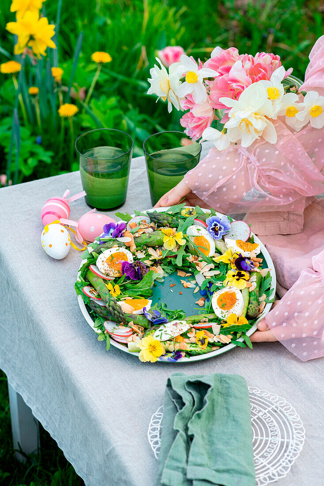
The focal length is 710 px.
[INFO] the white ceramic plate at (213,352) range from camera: 91.4cm
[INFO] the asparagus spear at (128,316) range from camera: 93.6cm
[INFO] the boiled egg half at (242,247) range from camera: 101.3cm
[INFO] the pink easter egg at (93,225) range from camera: 109.3cm
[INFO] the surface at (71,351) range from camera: 94.3cm
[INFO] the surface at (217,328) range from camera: 92.9cm
